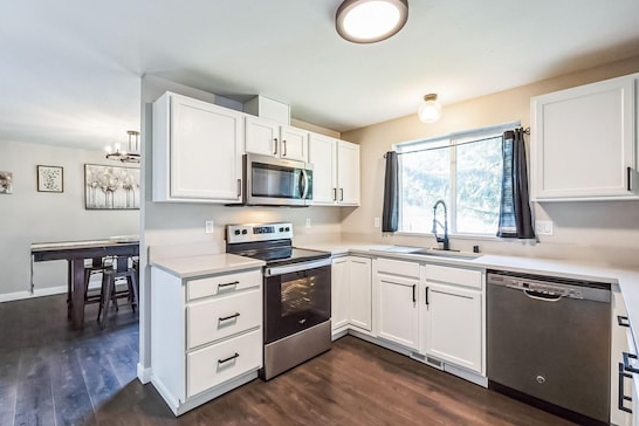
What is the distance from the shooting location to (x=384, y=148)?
11.8 ft

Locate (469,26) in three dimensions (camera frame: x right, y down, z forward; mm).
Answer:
(862, -1075, 1799)

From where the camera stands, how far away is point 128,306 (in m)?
4.05

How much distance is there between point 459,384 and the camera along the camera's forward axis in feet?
7.60

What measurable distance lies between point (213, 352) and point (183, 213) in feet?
3.63

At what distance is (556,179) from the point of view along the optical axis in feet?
7.37

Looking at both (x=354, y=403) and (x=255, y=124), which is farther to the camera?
(x=255, y=124)

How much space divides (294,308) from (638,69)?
2979 millimetres

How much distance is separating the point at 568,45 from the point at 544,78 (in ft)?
1.73

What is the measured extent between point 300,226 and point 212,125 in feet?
5.04

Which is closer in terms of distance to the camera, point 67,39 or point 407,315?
point 67,39

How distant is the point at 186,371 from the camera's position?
6.06 feet

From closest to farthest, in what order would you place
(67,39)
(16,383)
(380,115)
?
1. (67,39)
2. (16,383)
3. (380,115)

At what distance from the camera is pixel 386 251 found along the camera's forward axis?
2908mm

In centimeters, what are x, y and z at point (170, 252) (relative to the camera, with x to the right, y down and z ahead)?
(-118, 31, 235)

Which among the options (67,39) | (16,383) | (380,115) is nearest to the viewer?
(67,39)

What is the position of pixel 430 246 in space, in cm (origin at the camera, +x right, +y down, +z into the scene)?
(113, 35, 320)

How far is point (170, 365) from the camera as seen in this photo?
198 centimetres

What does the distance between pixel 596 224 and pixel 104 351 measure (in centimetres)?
420

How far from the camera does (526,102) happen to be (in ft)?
8.63

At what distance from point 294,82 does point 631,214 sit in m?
2.62

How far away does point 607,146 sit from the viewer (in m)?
2.07

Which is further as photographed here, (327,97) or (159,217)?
(327,97)
